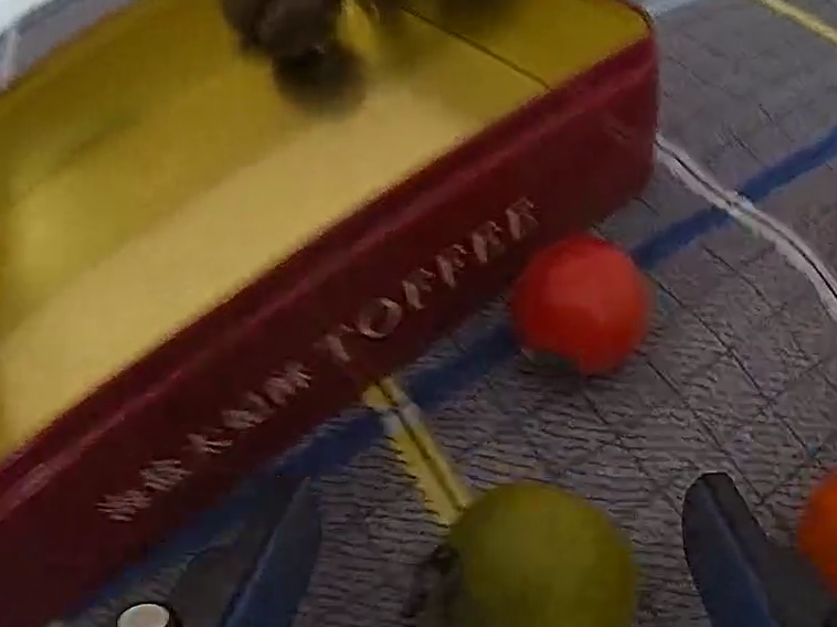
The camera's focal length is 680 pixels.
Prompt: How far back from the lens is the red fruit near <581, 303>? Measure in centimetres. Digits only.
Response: 14.0

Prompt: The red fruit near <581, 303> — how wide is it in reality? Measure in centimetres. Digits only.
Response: 2.9

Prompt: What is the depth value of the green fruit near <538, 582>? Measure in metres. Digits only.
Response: 0.100

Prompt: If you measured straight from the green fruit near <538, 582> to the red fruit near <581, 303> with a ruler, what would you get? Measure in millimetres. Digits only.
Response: 60

